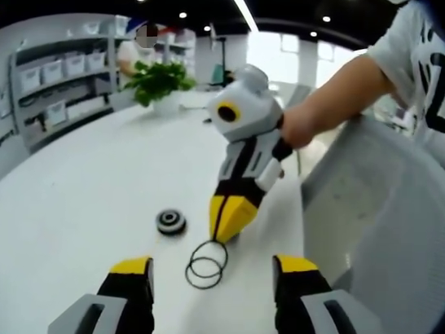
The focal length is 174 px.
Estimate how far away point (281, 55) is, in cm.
367.6
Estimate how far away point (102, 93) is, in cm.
221.3
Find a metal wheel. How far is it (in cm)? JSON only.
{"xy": [171, 220], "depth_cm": 22.8}
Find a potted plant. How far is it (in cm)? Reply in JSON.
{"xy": [159, 79], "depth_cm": 68.3}
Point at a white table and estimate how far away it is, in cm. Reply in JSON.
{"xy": [67, 191], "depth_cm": 31.3}
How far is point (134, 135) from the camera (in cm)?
59.7
